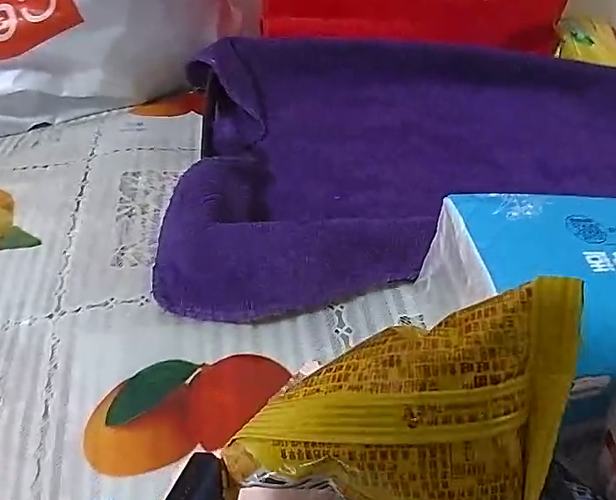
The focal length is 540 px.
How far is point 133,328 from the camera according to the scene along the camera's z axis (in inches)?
8.49

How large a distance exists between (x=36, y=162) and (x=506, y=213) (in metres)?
0.27

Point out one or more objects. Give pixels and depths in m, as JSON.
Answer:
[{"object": "yellow snack packet", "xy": [433, 418], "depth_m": 0.093}]

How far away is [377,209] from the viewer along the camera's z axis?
10.63 inches

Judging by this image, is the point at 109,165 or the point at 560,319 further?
the point at 109,165

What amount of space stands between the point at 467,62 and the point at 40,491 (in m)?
0.37

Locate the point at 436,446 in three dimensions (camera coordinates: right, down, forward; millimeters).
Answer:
(23, 36, 92)

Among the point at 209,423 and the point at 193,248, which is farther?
the point at 193,248

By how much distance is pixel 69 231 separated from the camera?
0.851ft

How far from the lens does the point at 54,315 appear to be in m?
0.22

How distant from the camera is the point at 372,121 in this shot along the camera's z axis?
33.8 cm

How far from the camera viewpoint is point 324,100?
1.168 ft

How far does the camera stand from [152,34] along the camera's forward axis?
12.69 inches

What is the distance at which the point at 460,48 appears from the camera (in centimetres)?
36.9

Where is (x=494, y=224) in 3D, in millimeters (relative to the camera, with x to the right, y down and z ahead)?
(63, -10, 178)

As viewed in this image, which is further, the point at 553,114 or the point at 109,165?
the point at 553,114

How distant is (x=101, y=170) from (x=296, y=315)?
157 millimetres
